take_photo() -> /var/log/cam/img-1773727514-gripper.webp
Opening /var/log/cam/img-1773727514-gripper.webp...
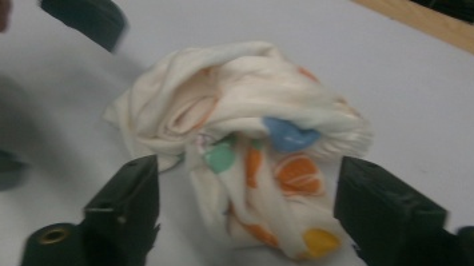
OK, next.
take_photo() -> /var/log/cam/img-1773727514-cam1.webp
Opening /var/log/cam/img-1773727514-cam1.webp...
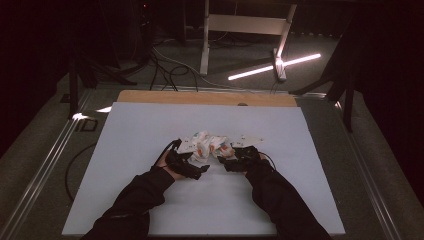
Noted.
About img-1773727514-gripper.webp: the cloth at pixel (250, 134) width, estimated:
76 mm
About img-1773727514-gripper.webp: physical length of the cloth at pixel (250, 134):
120 mm
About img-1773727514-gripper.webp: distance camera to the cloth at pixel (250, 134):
118 mm
